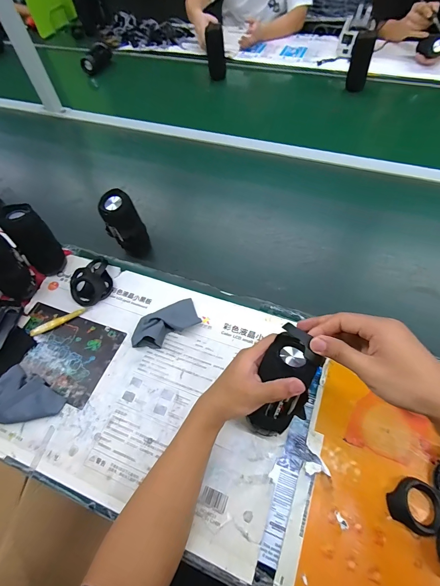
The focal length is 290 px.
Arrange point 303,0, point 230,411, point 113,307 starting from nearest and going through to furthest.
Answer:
point 230,411, point 113,307, point 303,0

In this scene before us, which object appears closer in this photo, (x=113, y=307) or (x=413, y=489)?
(x=413, y=489)

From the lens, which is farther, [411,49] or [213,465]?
[411,49]

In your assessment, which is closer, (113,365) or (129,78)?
(113,365)

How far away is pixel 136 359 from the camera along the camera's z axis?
1.717 ft

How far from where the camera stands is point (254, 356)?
387mm

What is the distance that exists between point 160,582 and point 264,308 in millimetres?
408

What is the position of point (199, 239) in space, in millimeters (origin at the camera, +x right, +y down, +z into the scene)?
(-51, -137, 742)

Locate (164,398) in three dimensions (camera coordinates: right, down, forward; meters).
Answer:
(-0.092, 0.175, 0.486)

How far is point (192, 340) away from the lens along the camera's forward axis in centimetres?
53.7

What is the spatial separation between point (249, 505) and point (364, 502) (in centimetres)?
15.5

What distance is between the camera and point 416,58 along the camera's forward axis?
116.8 cm

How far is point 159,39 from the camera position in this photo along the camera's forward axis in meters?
1.362

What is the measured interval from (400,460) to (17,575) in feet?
1.911

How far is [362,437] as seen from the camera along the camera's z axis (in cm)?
44.1

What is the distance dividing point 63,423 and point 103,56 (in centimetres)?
145.9

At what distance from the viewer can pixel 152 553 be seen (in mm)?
336

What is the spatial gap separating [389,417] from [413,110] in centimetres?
122.6

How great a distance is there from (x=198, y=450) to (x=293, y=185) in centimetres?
84.9

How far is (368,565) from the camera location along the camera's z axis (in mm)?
366

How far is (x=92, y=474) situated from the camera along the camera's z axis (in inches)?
16.92

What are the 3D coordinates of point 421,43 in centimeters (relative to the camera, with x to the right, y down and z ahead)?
(77.1, -95.6, 112.5)

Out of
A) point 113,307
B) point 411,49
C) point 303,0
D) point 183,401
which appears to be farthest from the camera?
point 303,0
